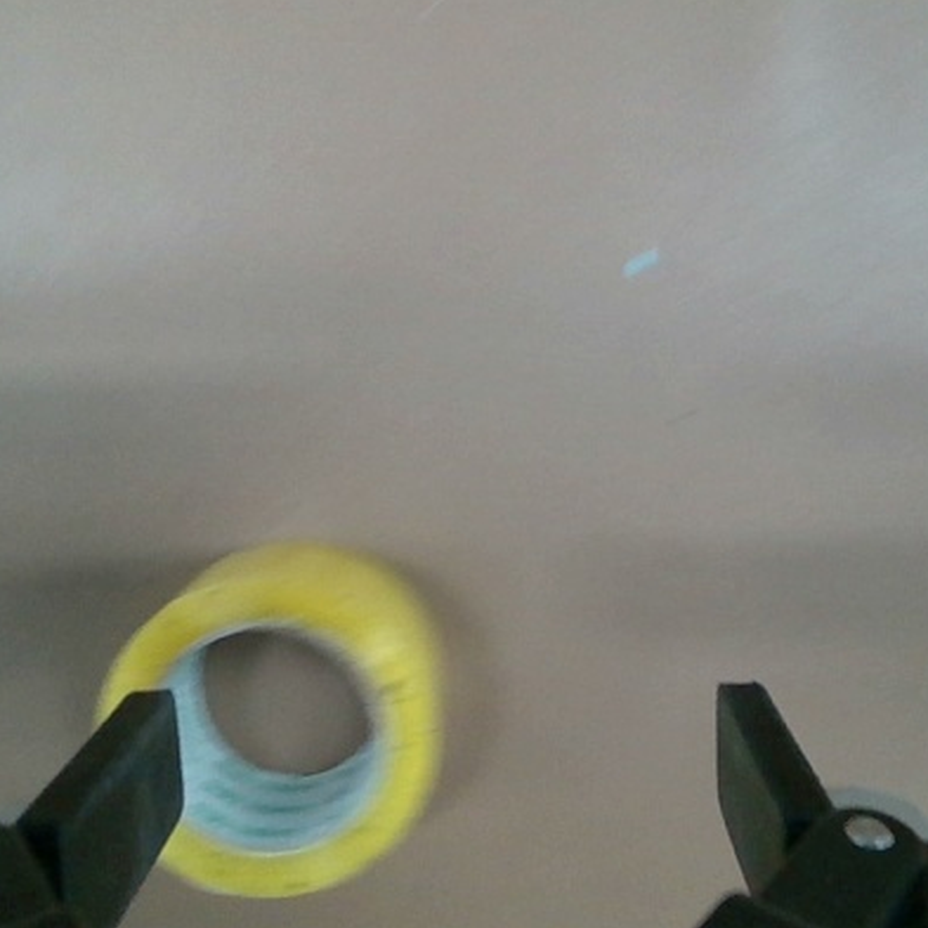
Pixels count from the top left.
Measure how far the tape at (x=268, y=834) sits above or below the gripper's centerline in the wrist view. Answer: down by 11.6 cm
What's the distance from my viewpoint to the tape at (x=268, y=834)? Answer: 31.0 cm
Tell me which way, left or right, the TCP should go for the tape at (x=268, y=834). Answer: left
